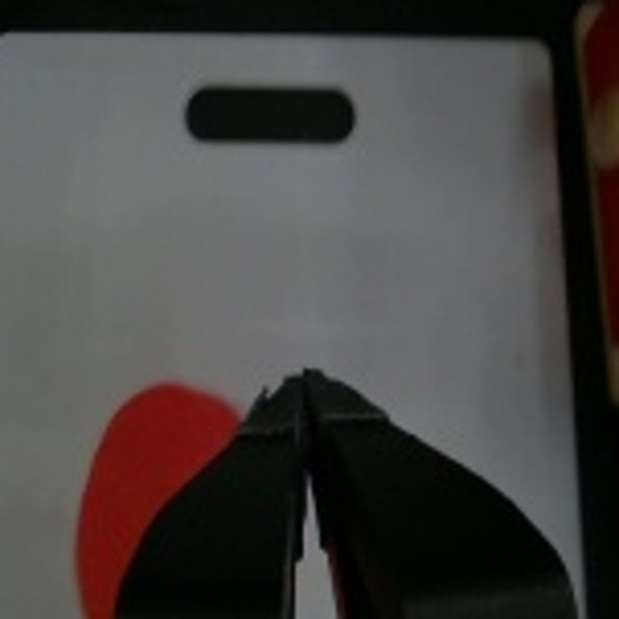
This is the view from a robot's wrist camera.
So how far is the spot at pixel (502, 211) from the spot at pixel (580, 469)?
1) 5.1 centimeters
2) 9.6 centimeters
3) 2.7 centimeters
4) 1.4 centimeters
2

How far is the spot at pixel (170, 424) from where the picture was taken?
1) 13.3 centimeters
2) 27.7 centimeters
2

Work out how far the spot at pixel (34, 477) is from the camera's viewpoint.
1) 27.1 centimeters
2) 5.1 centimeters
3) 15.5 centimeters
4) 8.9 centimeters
1

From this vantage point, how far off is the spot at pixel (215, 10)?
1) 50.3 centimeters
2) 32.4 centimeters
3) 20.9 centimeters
2

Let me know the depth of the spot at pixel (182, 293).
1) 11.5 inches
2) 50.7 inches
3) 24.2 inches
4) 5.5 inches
1

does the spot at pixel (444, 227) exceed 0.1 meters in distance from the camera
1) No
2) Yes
2

